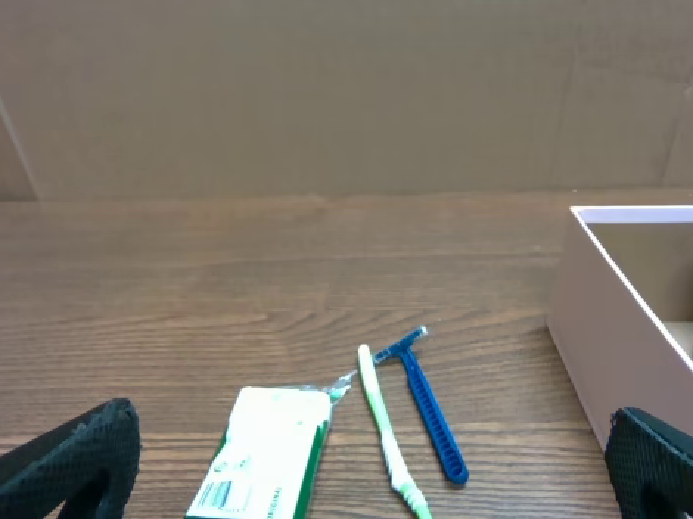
> How should I move, left or right, to get my gripper in line with the green toothbrush?
right
> How should I move, left or right, to get my gripper in line with the blue razor?
right
> How should I move, left or right, to get my gripper in line with the box at (649, 255)?
right
> Give the vertical distance between the gripper's pointing direction and the green toothbrush in the hand-mounted camera view. [cm] Number only. Count down as positive.
15.0
> Moving forward 20 cm along where it's aimed, does the hand stay short of the box at (649, 255)?
Yes
> Forward gap along the gripper's axis between gripper tips and the blue razor (cm)? Number only.
21.2
